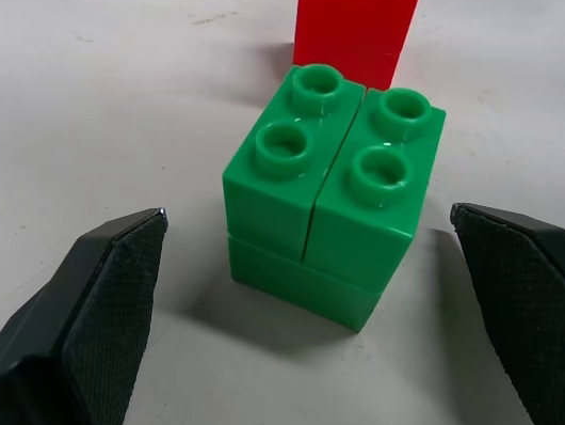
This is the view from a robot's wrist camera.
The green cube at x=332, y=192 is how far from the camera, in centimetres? 6.7 cm.
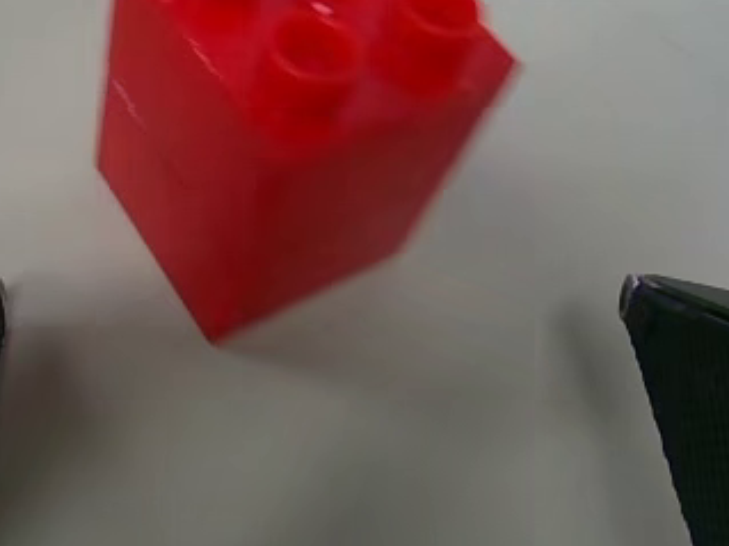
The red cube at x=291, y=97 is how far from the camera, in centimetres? 8.0 cm.
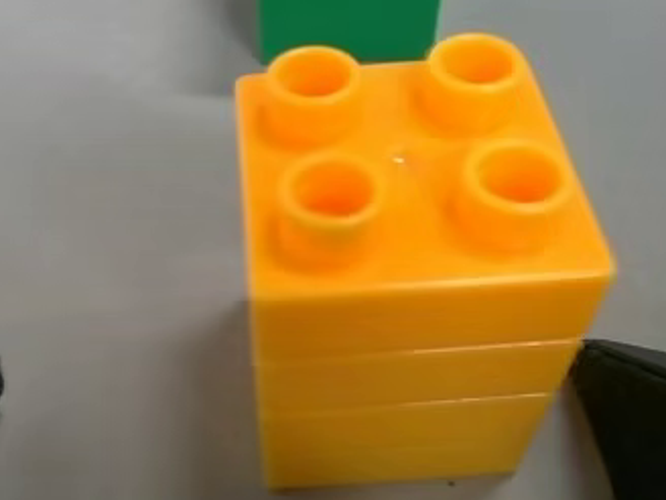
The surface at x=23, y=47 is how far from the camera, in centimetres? 14.9 cm.
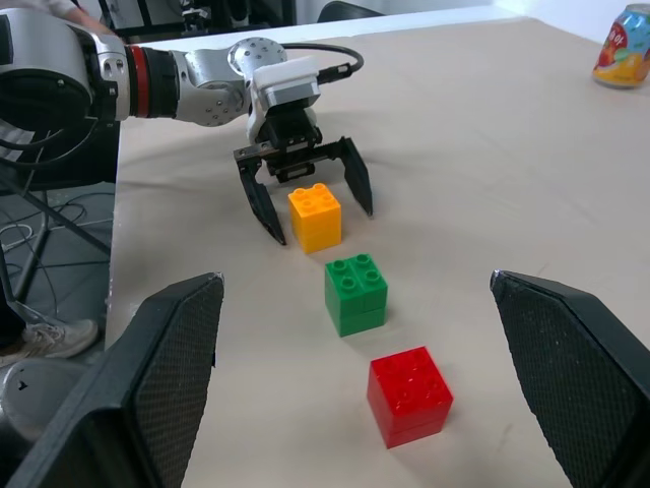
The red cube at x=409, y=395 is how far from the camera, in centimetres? 18.8 cm.
